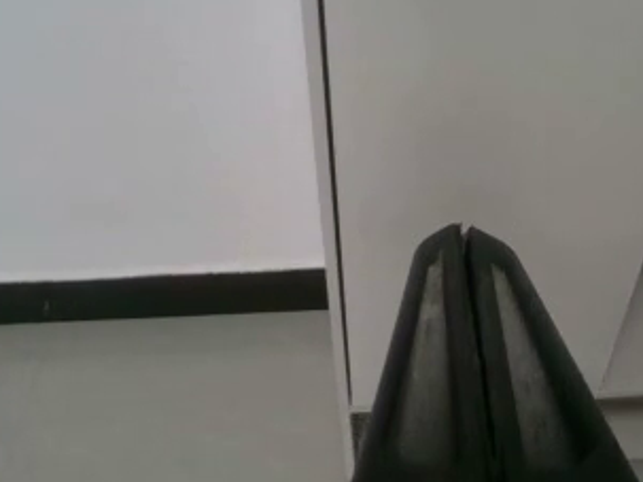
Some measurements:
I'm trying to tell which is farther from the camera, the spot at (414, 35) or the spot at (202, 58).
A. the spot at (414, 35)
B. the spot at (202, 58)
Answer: B.
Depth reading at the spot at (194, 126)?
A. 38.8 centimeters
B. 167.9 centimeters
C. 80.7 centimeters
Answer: C.
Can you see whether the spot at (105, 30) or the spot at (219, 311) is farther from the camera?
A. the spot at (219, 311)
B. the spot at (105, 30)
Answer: A.
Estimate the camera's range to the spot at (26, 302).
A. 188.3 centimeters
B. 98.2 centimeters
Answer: B.
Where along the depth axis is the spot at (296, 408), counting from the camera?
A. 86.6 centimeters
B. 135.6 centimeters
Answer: A.
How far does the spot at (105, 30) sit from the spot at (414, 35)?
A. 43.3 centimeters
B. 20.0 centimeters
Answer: A.
